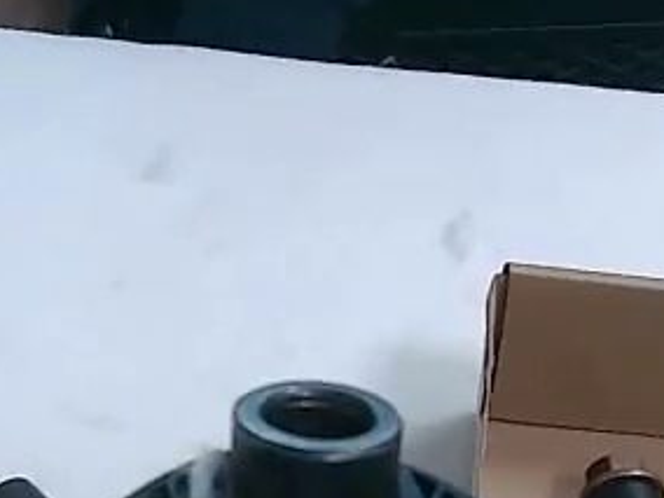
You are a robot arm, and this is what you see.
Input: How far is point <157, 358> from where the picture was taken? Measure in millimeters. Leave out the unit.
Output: 364
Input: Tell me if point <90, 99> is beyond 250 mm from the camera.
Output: Yes
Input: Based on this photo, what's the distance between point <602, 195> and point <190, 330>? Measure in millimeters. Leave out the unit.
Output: 200
